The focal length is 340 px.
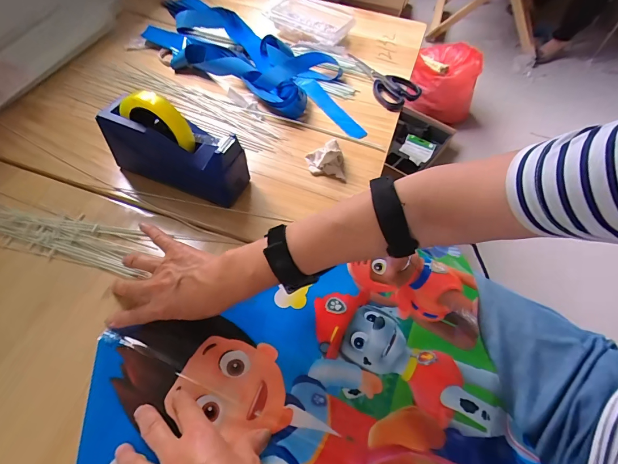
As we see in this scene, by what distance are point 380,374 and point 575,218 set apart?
268mm

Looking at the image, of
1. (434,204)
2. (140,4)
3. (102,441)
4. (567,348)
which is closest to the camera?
(434,204)

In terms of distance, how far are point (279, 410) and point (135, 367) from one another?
0.17 m

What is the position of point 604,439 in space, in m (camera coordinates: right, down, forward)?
(0.262, 0.184, 0.302)

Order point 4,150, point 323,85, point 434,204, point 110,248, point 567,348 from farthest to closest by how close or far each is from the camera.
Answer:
point 323,85, point 4,150, point 110,248, point 567,348, point 434,204

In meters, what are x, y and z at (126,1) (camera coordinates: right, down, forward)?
(-0.434, -0.546, 0.810)

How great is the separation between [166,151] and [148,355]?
267mm

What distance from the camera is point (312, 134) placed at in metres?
0.62

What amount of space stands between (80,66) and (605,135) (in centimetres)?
86.0

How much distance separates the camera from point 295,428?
1.180ft

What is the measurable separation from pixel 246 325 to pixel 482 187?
30.1cm

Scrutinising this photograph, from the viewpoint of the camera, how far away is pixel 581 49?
1660mm

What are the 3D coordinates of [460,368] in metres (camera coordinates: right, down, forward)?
(0.178, 0.161, 0.402)

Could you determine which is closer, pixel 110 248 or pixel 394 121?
pixel 110 248

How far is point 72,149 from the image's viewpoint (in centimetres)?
56.2

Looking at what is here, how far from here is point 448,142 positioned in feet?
4.22

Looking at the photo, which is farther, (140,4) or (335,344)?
(140,4)

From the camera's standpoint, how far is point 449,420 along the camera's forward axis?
36.8cm

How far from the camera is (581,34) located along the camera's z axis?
1619 mm

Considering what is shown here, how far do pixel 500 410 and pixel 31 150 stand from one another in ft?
2.51

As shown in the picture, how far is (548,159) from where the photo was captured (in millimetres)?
216

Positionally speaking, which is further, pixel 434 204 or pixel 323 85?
pixel 323 85

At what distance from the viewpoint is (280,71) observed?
67.7 centimetres
